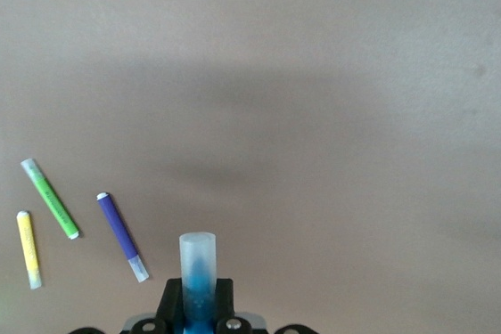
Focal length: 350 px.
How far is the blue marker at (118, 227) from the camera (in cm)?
47.4
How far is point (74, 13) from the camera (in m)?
0.41
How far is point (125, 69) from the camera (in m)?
0.41
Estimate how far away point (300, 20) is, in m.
0.33
